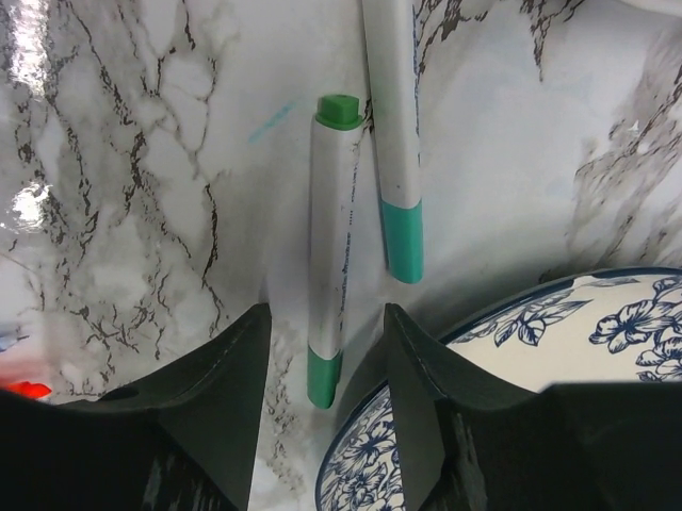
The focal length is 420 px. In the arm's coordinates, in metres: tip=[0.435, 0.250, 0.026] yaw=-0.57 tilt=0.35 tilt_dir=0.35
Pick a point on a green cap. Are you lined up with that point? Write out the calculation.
Green cap: pixel (337, 109)
Spot straight below the gripper: (326, 312)
Offset right in the image ~ 0.005 m
Offset up in the image ~ 0.070 m
Image right, in the arm's axes = (cos(yaw), sin(yaw)) = (cos(-0.57), sin(-0.57)) = (0.842, -0.540)
Image up, in the arm's axes = (-sin(yaw), cos(yaw)) = (0.540, 0.842)
Move = offset right * image right + offset up * image up = 0.005 * (0.842, -0.540) + 0.070 * (0.540, 0.842) = (0.042, 0.056) m
New position = tip + move = (0.435, 0.250) + (0.042, 0.056) = (0.477, 0.306) m
Distance to move = sqrt(0.042**2 + 0.056**2) = 0.070 m
Lined up (within 0.02 m)? 0.070 >= 0.02, so no
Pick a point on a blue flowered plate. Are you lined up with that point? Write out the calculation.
Blue flowered plate: pixel (602, 325)
Spot straight below the gripper: (326, 312)
Offset right in the image ~ 0.121 m
Offset up in the image ~ -0.029 m
Image right, in the arm's axes = (cos(yaw), sin(yaw)) = (cos(-0.57), sin(-0.57)) = (0.842, -0.540)
Image up, in the arm's axes = (-sin(yaw), cos(yaw)) = (0.540, 0.842)
Move = offset right * image right + offset up * image up = 0.121 * (0.842, -0.540) + (-0.029) * (0.540, 0.842) = (0.086, -0.090) m
New position = tip + move = (0.435, 0.250) + (0.086, -0.090) = (0.521, 0.160) m
Distance to move = sqrt(0.086**2 + (-0.090)**2) = 0.124 m
Lined up (within 0.02 m)? 0.124 >= 0.02, so no
